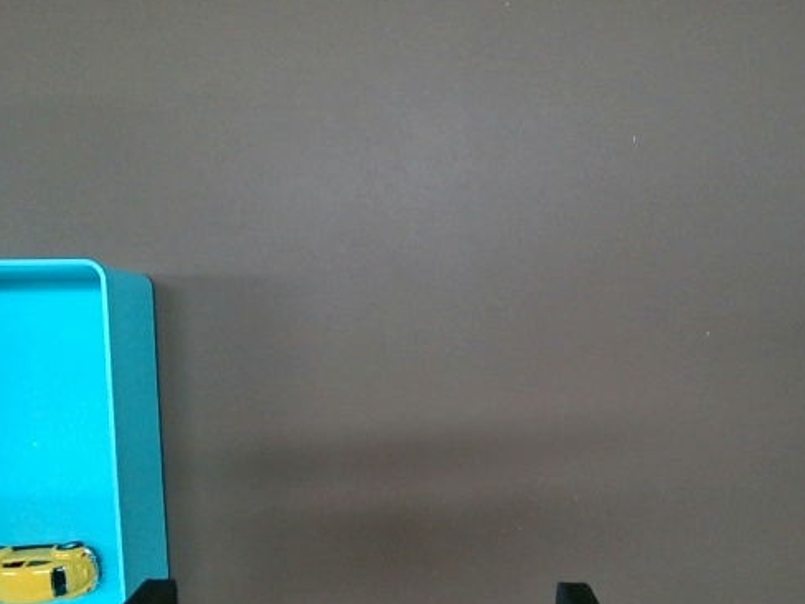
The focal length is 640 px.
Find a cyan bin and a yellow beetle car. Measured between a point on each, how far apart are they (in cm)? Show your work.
Cyan bin: at (18, 415), depth: about 55.7 cm
Yellow beetle car: at (45, 571), depth: about 51.5 cm
Gap in the image plane: about 13.2 cm
Depth gap = 55.7 - 51.5 = 4.2 cm
Straight-line distance = sqrt(gap in the image plane^2 + depth gap^2) = sqrt(13.2^2 + 4.2^2) = 13.9 cm
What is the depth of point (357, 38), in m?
0.516
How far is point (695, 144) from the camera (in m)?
0.522
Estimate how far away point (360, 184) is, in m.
0.530
